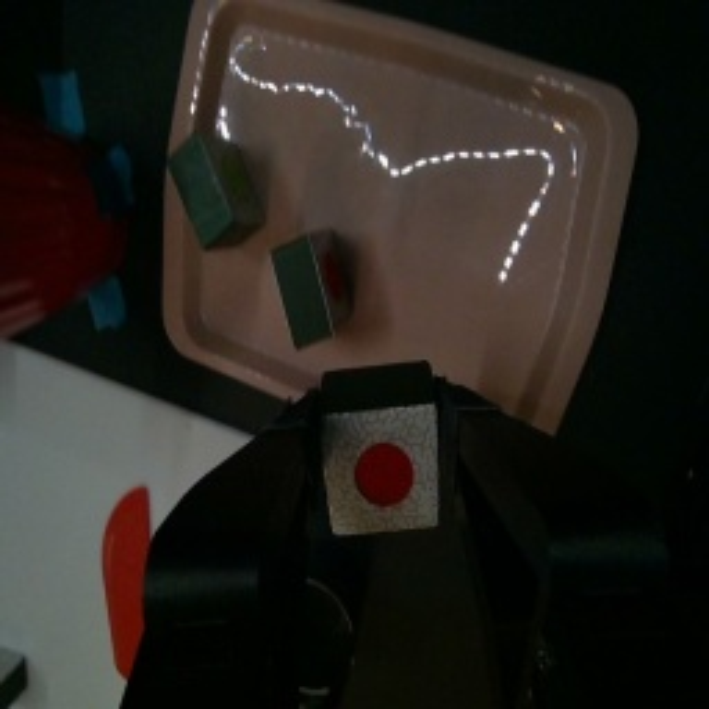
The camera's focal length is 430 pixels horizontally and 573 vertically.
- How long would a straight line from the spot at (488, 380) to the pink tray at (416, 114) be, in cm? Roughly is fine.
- That's roughly 11 cm.
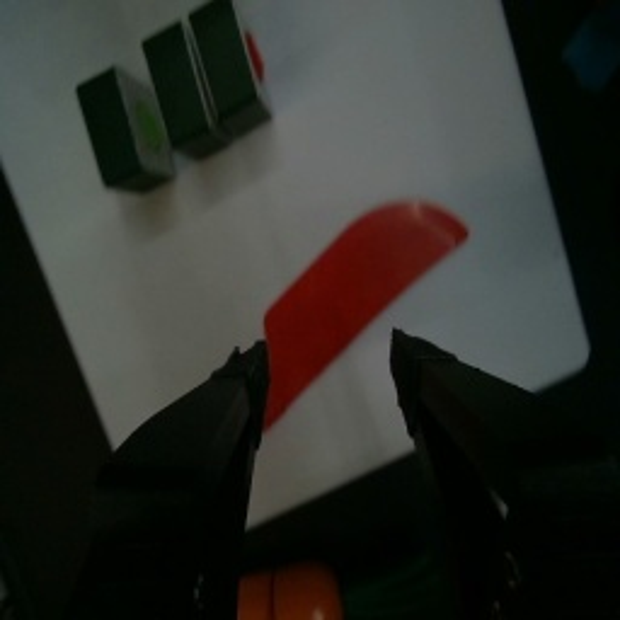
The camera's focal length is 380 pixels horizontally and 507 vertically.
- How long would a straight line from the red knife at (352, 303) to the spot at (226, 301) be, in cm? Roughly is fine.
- That's roughly 7 cm.
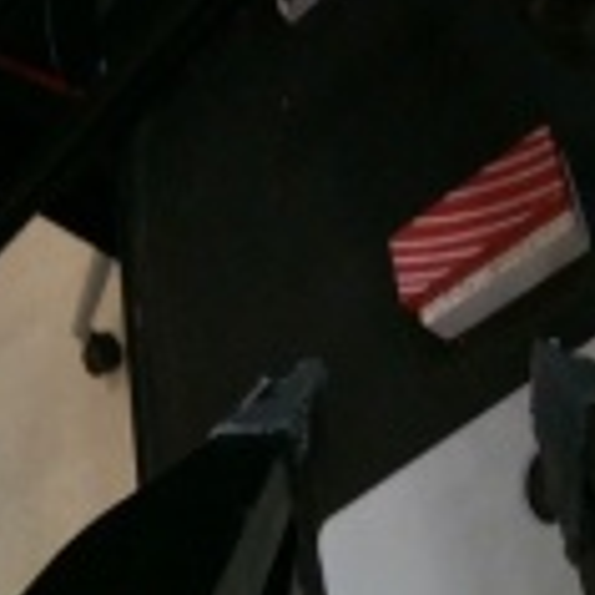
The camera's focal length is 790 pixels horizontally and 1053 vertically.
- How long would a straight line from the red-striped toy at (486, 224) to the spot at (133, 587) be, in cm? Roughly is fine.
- That's roughly 24 cm.
